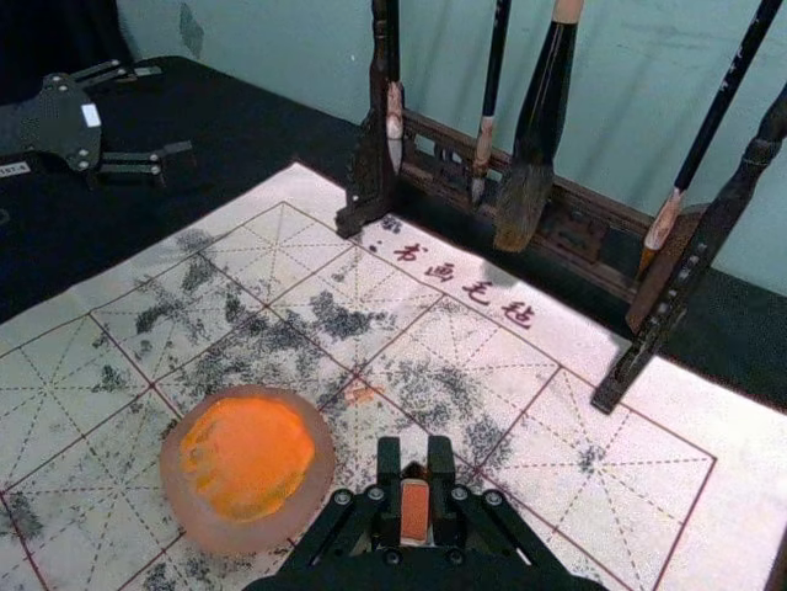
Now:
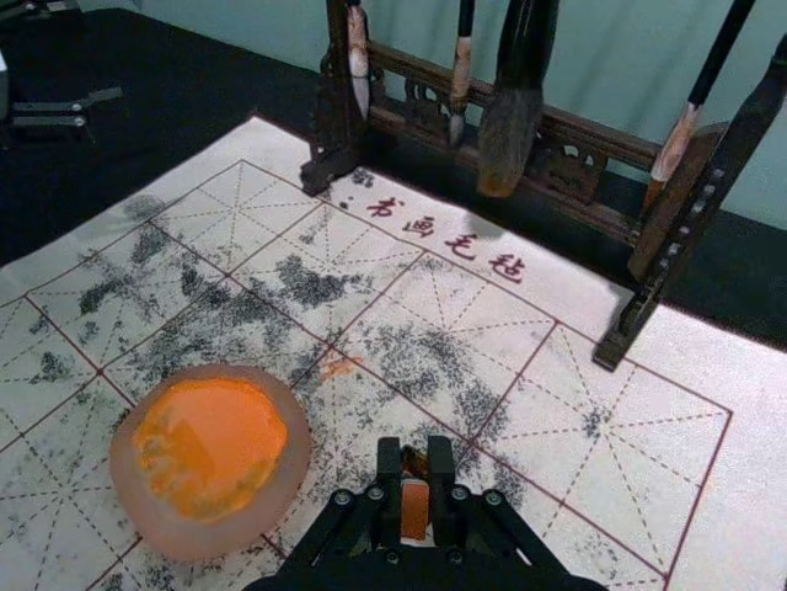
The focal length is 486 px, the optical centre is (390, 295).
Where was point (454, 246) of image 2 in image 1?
[471, 292]
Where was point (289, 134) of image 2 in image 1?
[326, 180]
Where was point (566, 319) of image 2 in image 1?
[569, 364]
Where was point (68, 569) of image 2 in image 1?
[119, 556]
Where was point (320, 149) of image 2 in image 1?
[355, 197]
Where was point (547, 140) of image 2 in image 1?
[557, 206]
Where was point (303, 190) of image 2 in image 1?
[337, 232]
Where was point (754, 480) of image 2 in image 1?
[732, 522]
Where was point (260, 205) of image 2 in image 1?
[297, 243]
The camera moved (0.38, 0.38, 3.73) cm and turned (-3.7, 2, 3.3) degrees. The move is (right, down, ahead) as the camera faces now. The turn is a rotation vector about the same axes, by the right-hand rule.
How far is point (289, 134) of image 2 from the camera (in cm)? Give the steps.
In image 1: (326, 180)
Lens distortion: small
Corrected for the turn = (326, 180) rotated by (3.7, -2, -3.3) degrees = (300, 150)
Disparity in y = 150 - 134 = 16 px
Pixels from centre = 150 - 295 = -145 px
Depth = (focal length * move down - pixels from centre * move ahead) / disparity = (486 * 0.38 - (-145) * 3.73) / 16 = (184.68 - (-540.85)) / 16 = 725.53 / 16 = 45.3 cm
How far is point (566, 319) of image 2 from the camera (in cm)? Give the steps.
In image 1: (569, 364)
Lens distortion: small
Corrected for the turn = (569, 364) rotated by (3.7, -2, -3.3) degrees = (552, 322)
Disparity in x = 552 - 566 = -14 px
Pixels from centre = 552 - 390 = 162 px
Depth = (focal length * move right - pixels from centre * move ahead) / disparity = (486 * 0.38 - 162 * 3.73) / (-14) = (184.68 - 604.26) / (-14) = -419.58 / (-14) = 30.0 cm
